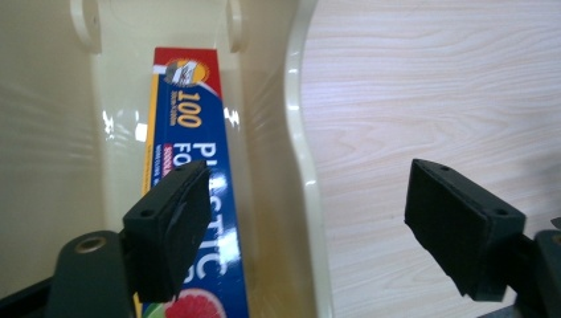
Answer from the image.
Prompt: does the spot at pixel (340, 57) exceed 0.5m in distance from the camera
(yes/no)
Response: no

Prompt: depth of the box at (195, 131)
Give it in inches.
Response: Close to 7.5in.

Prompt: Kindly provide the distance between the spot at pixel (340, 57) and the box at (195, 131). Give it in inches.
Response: About 8.3in.

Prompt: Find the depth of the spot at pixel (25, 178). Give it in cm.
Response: Maybe 16.7cm.

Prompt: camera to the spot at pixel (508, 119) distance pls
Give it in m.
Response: Its depth is about 0.391m.

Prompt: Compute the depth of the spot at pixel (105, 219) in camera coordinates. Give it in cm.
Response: Estimated at 25.8cm.

